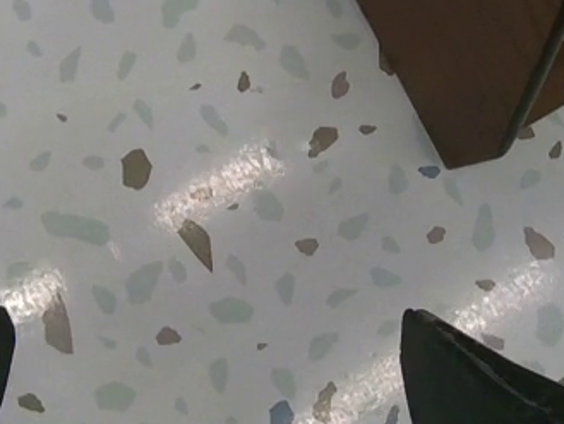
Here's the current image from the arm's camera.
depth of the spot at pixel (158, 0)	12.6 in
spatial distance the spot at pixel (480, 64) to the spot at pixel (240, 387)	7.0 in
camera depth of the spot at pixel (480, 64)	10.7 in
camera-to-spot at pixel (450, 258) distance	13.3 in
